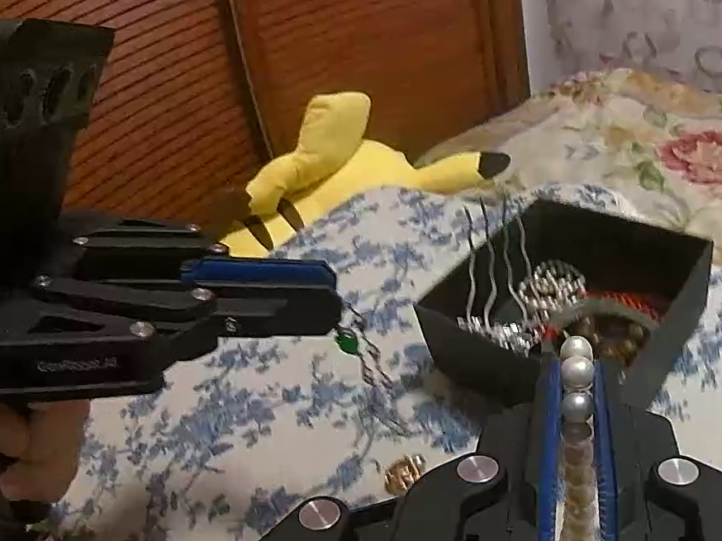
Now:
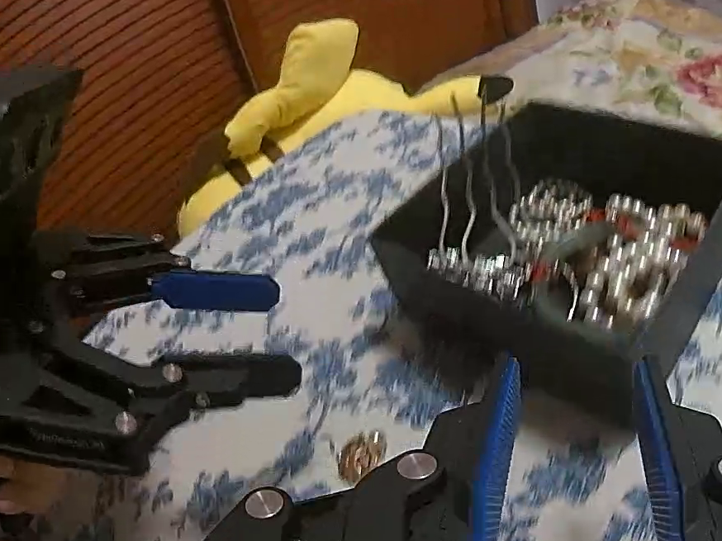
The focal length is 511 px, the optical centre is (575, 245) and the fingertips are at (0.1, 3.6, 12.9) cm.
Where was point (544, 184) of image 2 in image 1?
[546, 265]
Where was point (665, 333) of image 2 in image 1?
[640, 383]
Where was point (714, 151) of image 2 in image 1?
[682, 243]
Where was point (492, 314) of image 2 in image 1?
[512, 365]
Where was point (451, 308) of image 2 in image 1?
[477, 361]
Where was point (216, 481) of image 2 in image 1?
[272, 495]
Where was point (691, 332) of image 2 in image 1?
[661, 383]
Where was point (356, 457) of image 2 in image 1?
[401, 474]
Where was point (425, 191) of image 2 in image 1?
[457, 270]
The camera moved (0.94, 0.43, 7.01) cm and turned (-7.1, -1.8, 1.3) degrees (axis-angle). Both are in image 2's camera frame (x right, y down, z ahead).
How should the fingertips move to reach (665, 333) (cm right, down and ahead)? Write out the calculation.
In image 1: (640, 383)
Lens distortion: too large to triangulate
Depth by eye ≈ 17.7 cm
Right of the camera = (x - centre x) × depth / focal length = (665 - 575) × 17.7 / 511 = 3.1 cm
Down from the camera = (y - centre y) × depth / focal length = (333 - 245) × 17.7 / 511 = 3.0 cm
Offset = (right, down, depth) - fingertips = (3.1, 3.0, 17.7) - (0.1, 3.6, 12.9) = (3.0, -0.6, 4.8) cm
Would closing now pinch that exact spot? no
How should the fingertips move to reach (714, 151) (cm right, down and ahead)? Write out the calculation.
In image 1: (682, 243)
Lens distortion: too large to triangulate
Depth by eye ≈ 23.2 cm
Right of the camera ≈ 6.6 cm
Down from the camera ≈ -4.4 cm
Offset = (right, down, depth) - fingertips = (6.6, -4.4, 23.2) - (0.1, 3.6, 12.9) = (6.5, -8.0, 10.3) cm
Would closing now pinch that exact spot? no
